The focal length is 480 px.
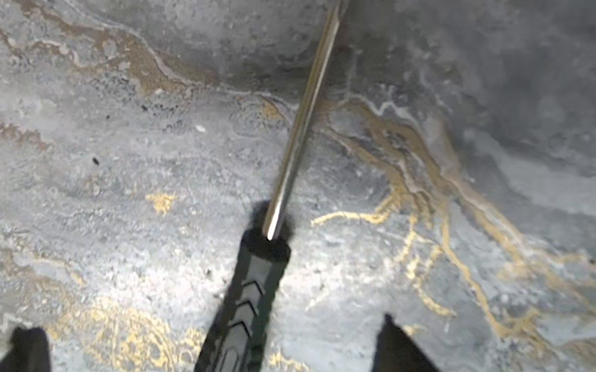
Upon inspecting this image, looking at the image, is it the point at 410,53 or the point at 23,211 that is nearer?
the point at 410,53

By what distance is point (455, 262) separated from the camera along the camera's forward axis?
0.16 m

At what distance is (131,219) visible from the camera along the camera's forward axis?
0.16 metres

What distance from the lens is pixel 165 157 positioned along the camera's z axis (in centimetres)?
15.4

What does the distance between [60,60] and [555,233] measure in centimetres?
15.7

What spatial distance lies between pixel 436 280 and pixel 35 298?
0.14m

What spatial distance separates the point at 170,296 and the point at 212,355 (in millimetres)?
24

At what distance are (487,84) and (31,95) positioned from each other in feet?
0.47

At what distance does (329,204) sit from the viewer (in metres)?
0.15

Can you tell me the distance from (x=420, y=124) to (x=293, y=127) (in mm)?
36

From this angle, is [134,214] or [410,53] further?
[134,214]

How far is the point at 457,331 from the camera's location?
163mm

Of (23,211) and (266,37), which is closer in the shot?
(266,37)

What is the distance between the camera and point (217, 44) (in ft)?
0.46

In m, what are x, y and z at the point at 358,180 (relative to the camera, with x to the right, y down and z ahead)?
(0.017, -0.003, 0.151)

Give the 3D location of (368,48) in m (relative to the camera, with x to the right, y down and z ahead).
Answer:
(0.019, -0.037, 0.138)

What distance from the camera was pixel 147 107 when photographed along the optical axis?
149 millimetres

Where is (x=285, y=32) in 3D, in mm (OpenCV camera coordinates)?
(-4, -43, 138)

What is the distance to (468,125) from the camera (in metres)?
0.14

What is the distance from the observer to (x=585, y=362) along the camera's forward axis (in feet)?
0.53

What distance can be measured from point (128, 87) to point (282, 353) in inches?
3.81
